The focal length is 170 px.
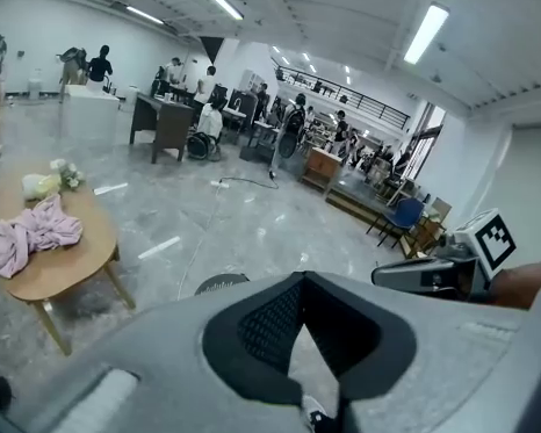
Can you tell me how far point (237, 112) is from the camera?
148.86 inches

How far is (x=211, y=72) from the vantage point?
3407 mm

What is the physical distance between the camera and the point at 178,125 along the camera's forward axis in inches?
79.43

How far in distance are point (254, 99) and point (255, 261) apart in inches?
162.58

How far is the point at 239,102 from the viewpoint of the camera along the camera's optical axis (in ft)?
12.717

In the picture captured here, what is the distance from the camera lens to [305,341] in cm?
100.1

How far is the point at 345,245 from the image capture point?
2007mm

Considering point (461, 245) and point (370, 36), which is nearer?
point (461, 245)

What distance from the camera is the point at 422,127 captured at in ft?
11.582

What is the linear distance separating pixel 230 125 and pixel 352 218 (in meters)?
3.496

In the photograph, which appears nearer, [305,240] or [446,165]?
[305,240]

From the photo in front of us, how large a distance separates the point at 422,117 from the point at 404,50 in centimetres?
332.7

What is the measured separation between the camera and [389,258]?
2008mm

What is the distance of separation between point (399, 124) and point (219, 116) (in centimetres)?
476.8

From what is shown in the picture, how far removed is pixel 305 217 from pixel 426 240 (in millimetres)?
1972

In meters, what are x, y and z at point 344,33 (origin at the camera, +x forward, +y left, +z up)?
(1.770, -1.081, 3.004)

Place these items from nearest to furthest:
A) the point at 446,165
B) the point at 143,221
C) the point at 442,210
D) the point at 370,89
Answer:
the point at 143,221 → the point at 442,210 → the point at 446,165 → the point at 370,89

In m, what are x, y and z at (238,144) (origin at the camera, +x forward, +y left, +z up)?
(4.121, 0.827, 1.737)

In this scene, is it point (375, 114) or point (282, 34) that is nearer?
point (282, 34)

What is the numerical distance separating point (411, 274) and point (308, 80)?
5826mm

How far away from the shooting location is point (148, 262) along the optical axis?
1063 mm

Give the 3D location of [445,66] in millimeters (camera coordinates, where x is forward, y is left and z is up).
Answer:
(1150, -2413, 2076)

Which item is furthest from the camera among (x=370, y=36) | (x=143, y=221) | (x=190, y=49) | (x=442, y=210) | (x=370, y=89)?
(x=190, y=49)
